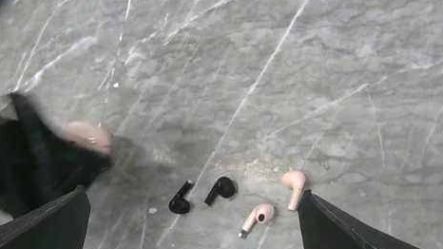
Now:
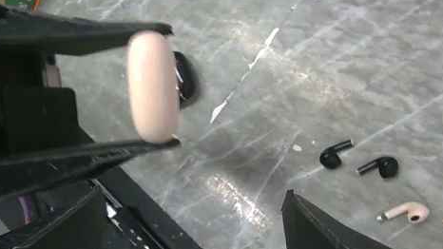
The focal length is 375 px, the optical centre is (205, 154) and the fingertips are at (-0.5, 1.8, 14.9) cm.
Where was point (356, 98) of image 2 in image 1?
[178, 145]
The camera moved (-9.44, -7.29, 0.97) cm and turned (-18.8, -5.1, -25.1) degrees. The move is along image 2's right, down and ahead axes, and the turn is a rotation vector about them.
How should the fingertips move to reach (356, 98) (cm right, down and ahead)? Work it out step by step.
In image 1: (178, 145)
Lens distortion: small
With the camera's turn undone = (178, 145) rotated by (18.8, 5.1, 25.1) degrees = (245, 16)
Parallax in x = 245 - 356 = -111 px
Pixels from centre = 245 - 205 = 40 px
Depth = (focal length * move right - pixels from centre * move ahead) / parallax = (375 * (-9.44) - 40 * 0.97) / (-111) = (-3540 - 38.8) / (-111) = -3578.8 / (-111) = 32.2 cm
Right of the camera = (x - centre x) * depth / focal length = (356 - 205) * 32.2 / 375 = 13.0 cm
Down from the camera = (y - centre y) * depth / focal length = (98 - 154) * 32.2 / 375 = -4.8 cm
Offset = (right, down, depth) - fingertips = (13.0, -4.8, 32.2) - (-0.5, 1.8, 14.9) = (13.5, -6.6, 17.3) cm
Between the fingers? no
